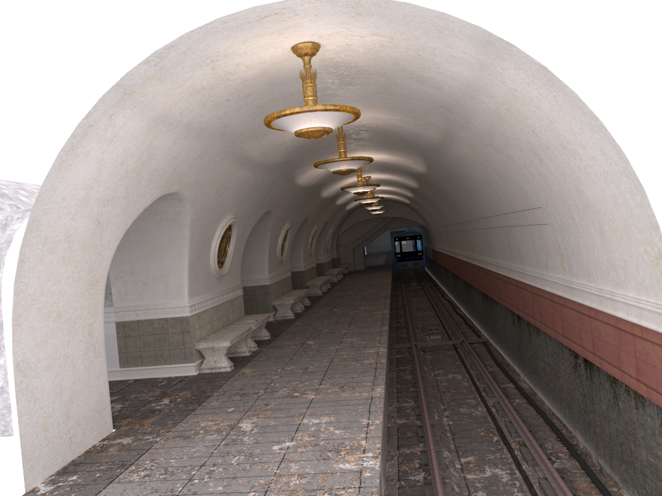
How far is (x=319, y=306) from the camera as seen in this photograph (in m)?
17.7

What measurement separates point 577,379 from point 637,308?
2.76 metres

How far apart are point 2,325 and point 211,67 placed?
13.3 ft

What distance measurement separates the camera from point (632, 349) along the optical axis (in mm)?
5447

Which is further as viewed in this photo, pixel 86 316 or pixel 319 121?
pixel 86 316

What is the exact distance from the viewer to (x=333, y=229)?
28.8 m

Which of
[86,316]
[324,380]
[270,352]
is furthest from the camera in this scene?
[270,352]

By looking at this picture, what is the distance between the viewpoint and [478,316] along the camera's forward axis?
55.8 feet

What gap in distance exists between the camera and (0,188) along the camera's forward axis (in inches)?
427

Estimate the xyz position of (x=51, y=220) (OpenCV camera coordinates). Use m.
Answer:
(-2.62, -0.26, 5.38)

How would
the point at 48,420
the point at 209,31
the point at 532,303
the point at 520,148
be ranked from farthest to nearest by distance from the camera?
1. the point at 532,303
2. the point at 520,148
3. the point at 48,420
4. the point at 209,31

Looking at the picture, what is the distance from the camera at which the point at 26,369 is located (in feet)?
17.3

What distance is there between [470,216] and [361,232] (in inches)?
801

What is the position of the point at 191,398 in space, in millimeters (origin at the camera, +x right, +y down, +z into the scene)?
(-1932, 2075, 7914)

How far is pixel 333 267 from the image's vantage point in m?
33.3

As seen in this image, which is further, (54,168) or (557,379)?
(557,379)

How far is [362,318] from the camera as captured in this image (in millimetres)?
14138

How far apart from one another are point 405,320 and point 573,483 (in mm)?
12888

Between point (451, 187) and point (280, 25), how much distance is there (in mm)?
9333

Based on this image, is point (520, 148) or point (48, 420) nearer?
point (48, 420)

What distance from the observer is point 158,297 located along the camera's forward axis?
9.46 metres

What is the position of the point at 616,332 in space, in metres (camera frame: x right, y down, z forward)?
(2.90, 0.86, 5.82)

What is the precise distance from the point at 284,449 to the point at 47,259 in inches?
115
